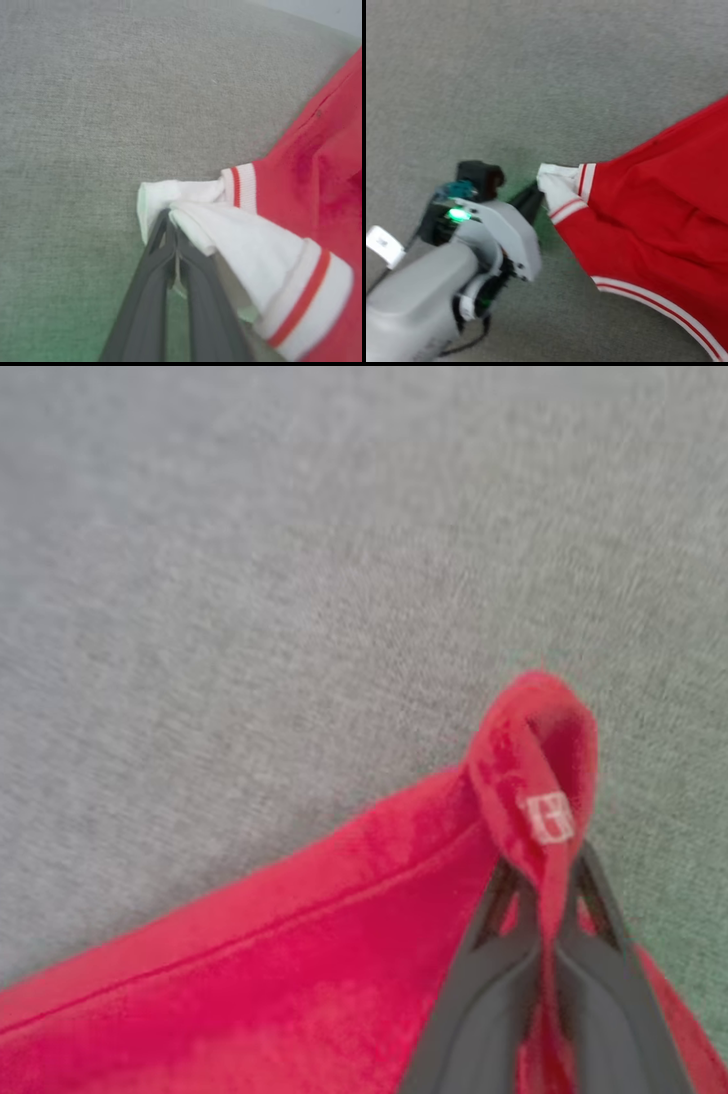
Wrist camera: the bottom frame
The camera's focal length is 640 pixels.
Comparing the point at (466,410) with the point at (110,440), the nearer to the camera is the point at (466,410).
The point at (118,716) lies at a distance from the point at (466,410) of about 117mm.
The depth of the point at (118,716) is 179mm.
